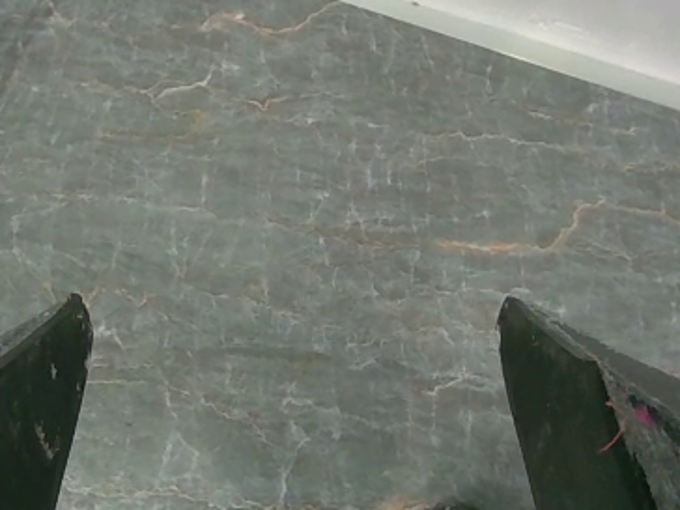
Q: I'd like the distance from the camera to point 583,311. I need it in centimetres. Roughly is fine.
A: 47 centimetres
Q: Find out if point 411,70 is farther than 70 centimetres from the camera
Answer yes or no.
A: No
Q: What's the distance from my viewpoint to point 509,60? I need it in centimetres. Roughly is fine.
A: 54 centimetres
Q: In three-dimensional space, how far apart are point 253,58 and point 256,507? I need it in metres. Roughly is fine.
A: 0.31 metres
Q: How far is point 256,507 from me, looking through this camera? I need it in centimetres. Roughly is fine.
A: 41 centimetres
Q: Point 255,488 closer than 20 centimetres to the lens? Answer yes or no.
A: No
